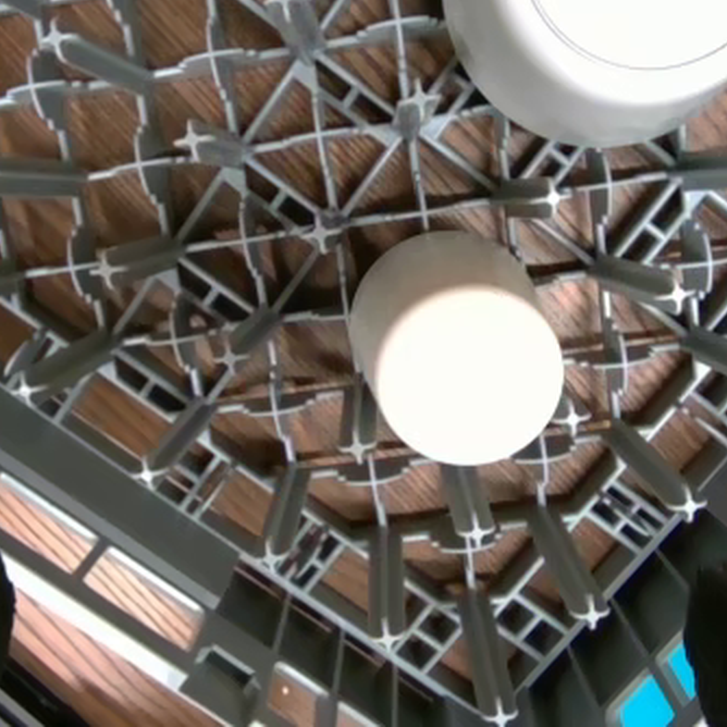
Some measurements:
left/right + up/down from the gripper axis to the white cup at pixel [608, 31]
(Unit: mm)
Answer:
right by 78 mm / up by 62 mm
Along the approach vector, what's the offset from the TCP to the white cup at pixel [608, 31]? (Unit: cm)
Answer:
16.3 cm
